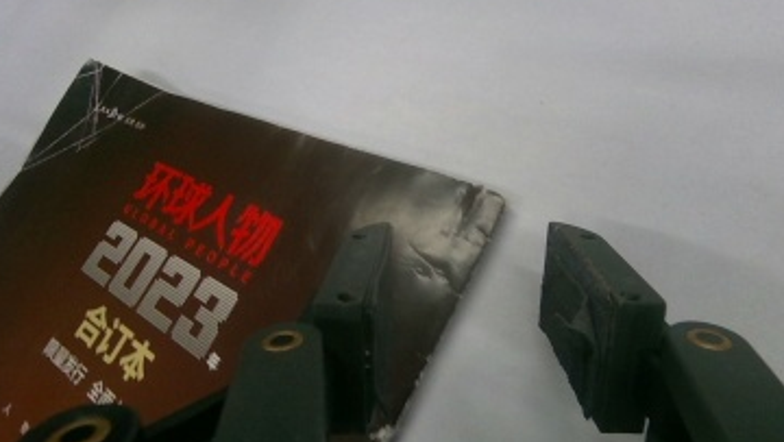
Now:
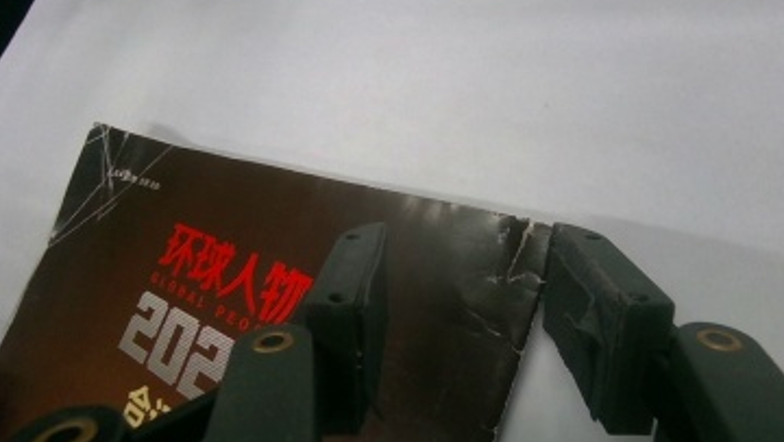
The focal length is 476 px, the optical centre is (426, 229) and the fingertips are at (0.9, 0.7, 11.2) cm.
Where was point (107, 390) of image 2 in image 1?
[65, 309]
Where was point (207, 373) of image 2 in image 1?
[170, 298]
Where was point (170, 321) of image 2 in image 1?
[138, 249]
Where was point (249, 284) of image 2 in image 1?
[222, 221]
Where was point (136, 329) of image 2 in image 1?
[101, 255]
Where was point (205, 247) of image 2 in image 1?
[183, 185]
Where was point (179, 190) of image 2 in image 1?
[164, 132]
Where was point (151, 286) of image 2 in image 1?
[123, 216]
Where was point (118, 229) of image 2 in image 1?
[96, 161]
